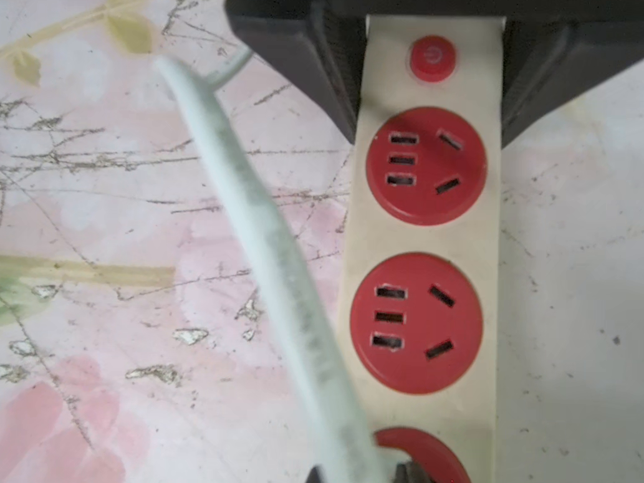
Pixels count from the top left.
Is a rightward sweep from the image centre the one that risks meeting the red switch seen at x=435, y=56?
yes
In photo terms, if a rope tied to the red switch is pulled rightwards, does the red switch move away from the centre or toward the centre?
away from the centre
